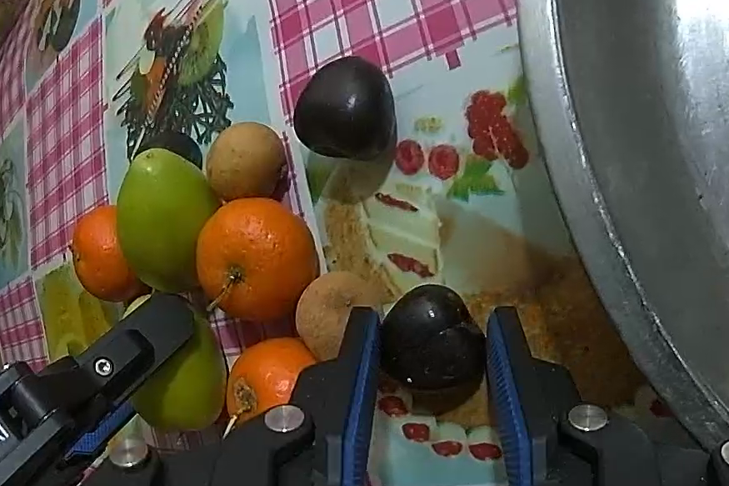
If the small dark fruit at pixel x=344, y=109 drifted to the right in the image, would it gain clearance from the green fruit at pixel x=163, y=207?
yes
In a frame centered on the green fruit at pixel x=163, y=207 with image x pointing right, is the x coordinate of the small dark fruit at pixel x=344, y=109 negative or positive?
positive
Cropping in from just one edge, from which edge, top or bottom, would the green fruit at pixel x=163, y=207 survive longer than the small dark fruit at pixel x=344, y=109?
top
